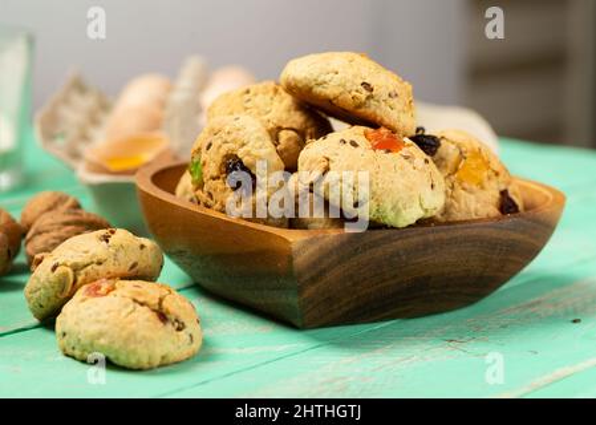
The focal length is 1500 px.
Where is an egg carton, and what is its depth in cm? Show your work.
Position in the image: (96, 106)
Opposite edges: (35, 128), (198, 101)
Size in the image = sqrt((198 - 35)^2 + (128 - 101)^2) = 165 px
Physical size: about 10.8 cm
Distance = focal length * physical size / size in the image = 1500 * 10.8 / 165 = 98.2 cm
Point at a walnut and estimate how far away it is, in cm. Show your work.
Position in the image: (60, 230)
Opposite edges: (25, 243), (97, 215)
Size in the image = sqrt((97 - 25)^2 + (243 - 215)^2) = 77 px
Physical size: about 3.8 cm
Distance = focal length * physical size / size in the image = 1500 * 3.8 / 77 = 74.0 cm
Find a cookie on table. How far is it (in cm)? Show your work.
Position in the image: (129, 324)
Opposite edges: (56, 319), (199, 328)
Size in the image = sqrt((199 - 56)^2 + (328 - 319)^2) = 143 px
Physical size: about 5.9 cm
Distance = focal length * physical size / size in the image = 1500 * 5.9 / 143 = 61.9 cm
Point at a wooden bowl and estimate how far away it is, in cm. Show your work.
Position in the image: (344, 258)
Opposite edges: (161, 246), (527, 262)
Size in the image = sqrt((527 - 161)^2 + (262 - 246)^2) = 366 px
Physical size: about 16.1 cm
Distance = focal length * physical size / size in the image = 1500 * 16.1 / 366 = 66.0 cm
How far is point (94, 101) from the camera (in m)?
1.048
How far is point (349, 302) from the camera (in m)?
0.654
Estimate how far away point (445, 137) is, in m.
0.695
